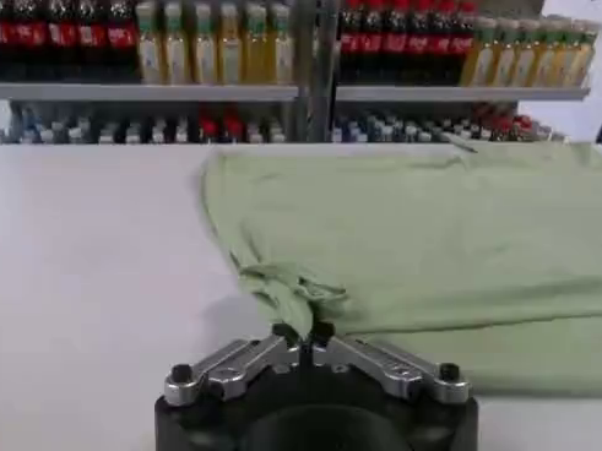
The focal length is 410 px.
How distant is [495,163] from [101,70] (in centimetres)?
101.8

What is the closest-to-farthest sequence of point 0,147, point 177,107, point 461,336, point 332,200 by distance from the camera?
point 461,336, point 332,200, point 0,147, point 177,107

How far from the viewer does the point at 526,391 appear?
211 millimetres

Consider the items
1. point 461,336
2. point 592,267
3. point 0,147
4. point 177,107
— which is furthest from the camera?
point 177,107

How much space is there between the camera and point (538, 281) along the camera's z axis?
0.288m

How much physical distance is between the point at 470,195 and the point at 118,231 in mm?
335

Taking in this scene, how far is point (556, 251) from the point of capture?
0.331m

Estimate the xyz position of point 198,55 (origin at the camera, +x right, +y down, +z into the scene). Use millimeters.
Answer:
(-283, -465, 1096)

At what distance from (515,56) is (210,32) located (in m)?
0.935

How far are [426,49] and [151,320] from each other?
4.074 feet

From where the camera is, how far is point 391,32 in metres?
1.191

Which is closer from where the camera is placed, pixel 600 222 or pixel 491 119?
pixel 600 222

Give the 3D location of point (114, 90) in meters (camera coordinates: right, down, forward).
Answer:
(-0.497, -0.361, 1.051)

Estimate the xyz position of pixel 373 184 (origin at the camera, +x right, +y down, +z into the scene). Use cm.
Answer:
(7.3, -4.2, 42.1)

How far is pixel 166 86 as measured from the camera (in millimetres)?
1084

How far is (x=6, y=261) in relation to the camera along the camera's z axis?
26.7cm

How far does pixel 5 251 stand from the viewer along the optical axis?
0.276m

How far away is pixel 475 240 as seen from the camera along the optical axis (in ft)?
1.109

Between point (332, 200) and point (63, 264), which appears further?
point (332, 200)

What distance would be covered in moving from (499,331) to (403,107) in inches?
54.49

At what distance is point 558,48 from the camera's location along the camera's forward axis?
4.309ft

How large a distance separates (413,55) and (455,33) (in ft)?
0.450

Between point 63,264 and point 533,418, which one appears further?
point 63,264
